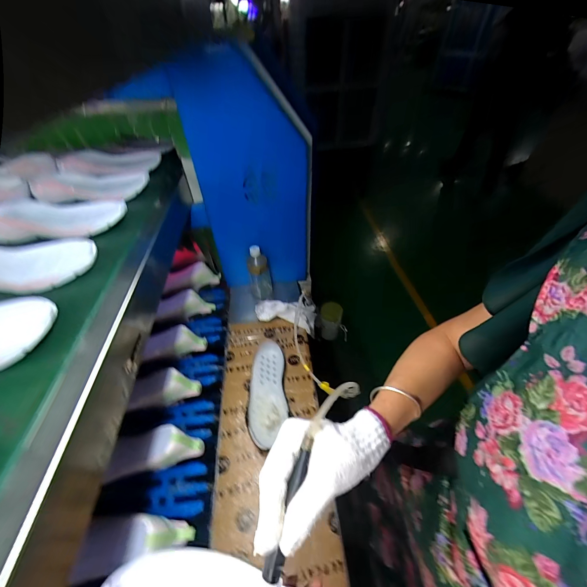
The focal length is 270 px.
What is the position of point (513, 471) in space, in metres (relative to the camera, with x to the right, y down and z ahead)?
(0.161, 0.131, 0.199)

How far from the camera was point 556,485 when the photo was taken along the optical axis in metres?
0.174

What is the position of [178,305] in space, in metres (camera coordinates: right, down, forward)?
(-0.365, 0.039, 0.866)

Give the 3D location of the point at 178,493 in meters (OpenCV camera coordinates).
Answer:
(-0.236, 0.410, 0.559)

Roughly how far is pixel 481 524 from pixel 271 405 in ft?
1.526

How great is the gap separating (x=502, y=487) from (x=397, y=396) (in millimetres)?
127

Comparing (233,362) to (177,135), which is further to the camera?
(233,362)

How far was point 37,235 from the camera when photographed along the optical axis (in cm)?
50.3

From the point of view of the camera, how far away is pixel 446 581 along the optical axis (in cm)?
27.7

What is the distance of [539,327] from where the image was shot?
8.44 inches

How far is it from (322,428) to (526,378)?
179mm

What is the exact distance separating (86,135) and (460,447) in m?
0.894

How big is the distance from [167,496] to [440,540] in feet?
1.694

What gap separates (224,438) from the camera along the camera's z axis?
602mm

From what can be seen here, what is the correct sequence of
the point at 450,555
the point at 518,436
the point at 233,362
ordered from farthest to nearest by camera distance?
1. the point at 233,362
2. the point at 450,555
3. the point at 518,436

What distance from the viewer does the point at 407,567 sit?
472 millimetres

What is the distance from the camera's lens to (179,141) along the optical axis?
62.7 centimetres

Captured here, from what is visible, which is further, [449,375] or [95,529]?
[95,529]

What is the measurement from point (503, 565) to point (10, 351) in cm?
51.1

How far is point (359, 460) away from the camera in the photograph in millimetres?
258

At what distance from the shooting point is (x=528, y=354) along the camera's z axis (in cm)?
21.9

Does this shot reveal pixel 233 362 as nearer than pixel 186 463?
No

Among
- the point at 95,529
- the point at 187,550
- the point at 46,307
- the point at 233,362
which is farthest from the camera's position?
the point at 233,362
